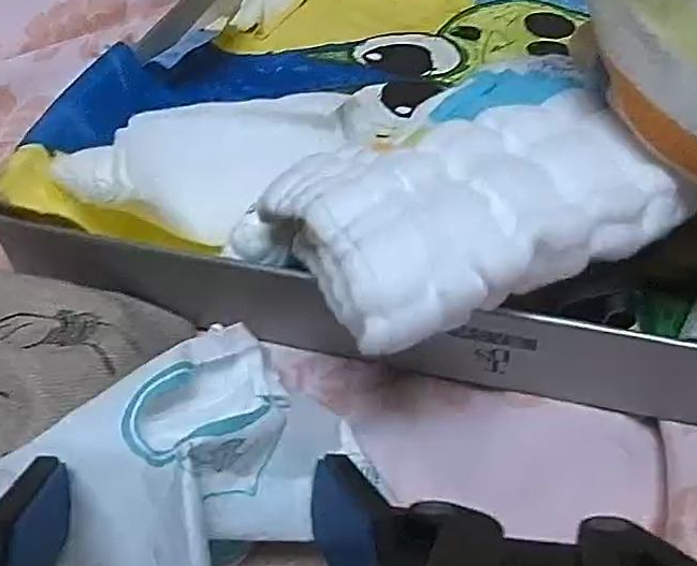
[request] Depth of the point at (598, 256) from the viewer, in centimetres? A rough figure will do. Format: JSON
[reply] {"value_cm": 18}
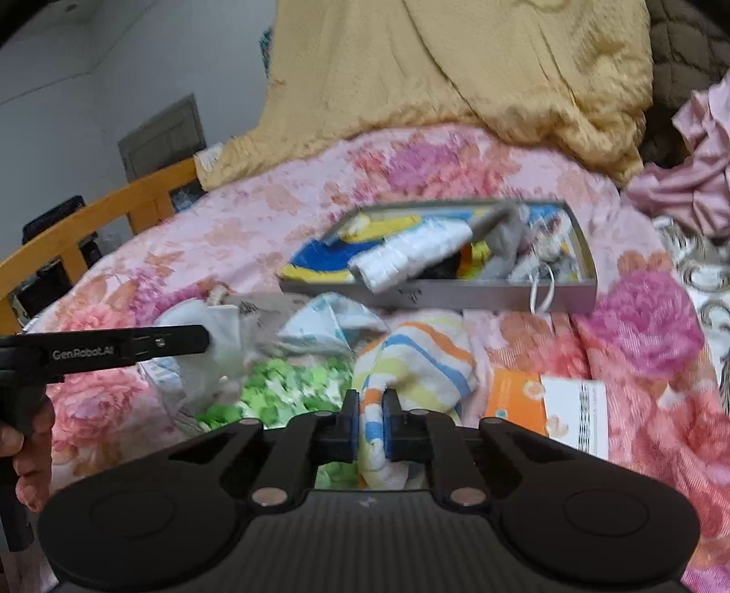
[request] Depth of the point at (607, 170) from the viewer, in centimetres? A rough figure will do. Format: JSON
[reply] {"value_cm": 46}
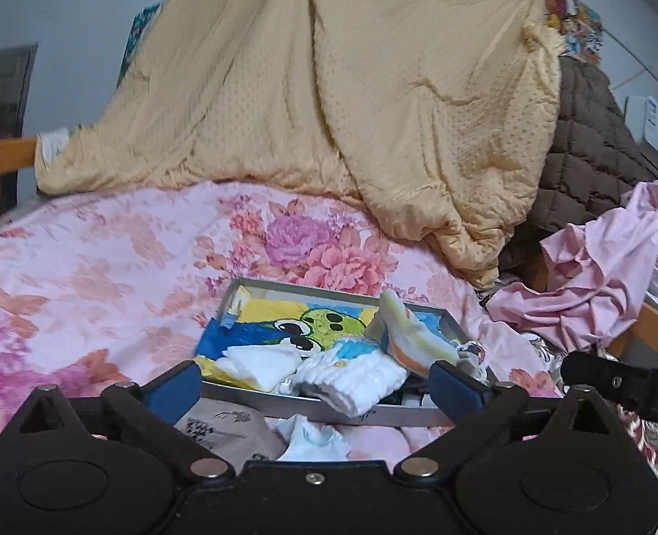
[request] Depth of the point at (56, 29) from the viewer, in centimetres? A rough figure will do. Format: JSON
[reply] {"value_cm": 85}
